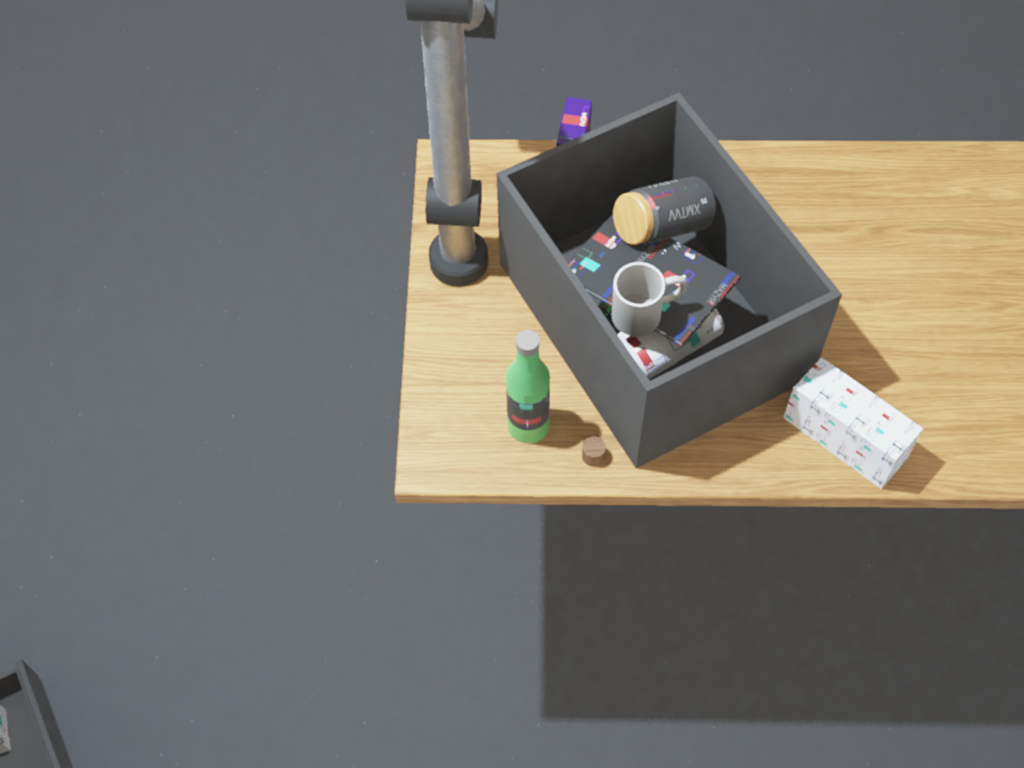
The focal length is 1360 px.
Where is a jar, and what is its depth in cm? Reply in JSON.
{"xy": [664, 210], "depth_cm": 189.3}
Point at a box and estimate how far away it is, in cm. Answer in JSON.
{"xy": [851, 422], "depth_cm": 183.5}
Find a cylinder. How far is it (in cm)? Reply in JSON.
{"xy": [593, 451], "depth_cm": 188.6}
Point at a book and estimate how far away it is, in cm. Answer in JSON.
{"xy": [670, 261], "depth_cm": 191.8}
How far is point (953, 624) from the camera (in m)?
2.654
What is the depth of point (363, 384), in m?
2.942
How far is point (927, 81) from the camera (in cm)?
335.0
